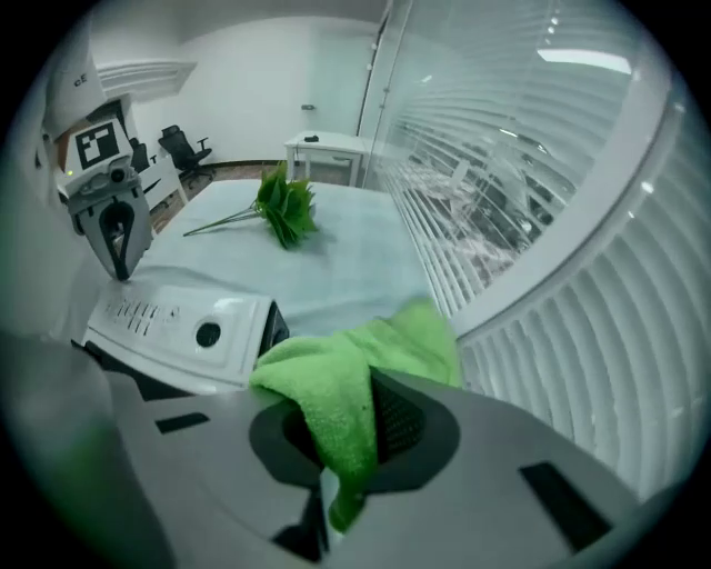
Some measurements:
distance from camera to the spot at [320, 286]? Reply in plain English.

The picture puts the spot at [320, 286] at a depth of 253 millimetres.

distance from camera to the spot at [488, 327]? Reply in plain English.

The picture puts the spot at [488, 327] at a depth of 176 millimetres.

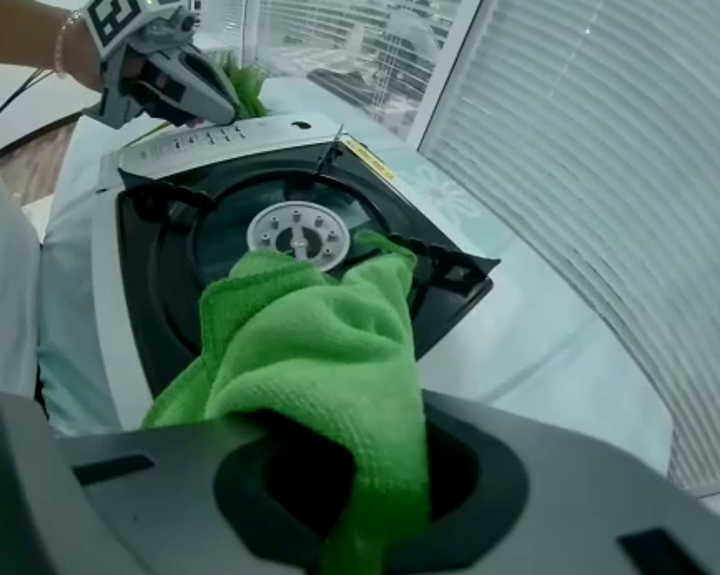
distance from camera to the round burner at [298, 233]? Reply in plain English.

The picture puts the round burner at [298, 233] at a depth of 172 millimetres.

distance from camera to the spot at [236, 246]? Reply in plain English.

The picture puts the spot at [236, 246] at a depth of 150 millimetres.

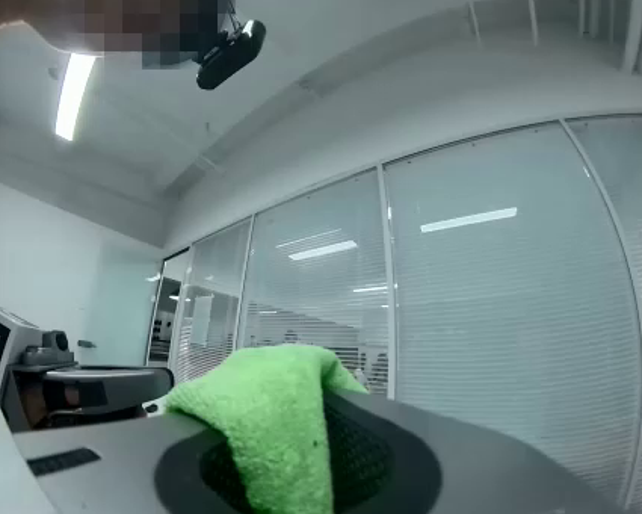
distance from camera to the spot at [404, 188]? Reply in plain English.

The picture puts the spot at [404, 188] at a depth of 1210 millimetres.

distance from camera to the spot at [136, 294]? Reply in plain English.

The picture puts the spot at [136, 294] at a depth of 2518 millimetres.

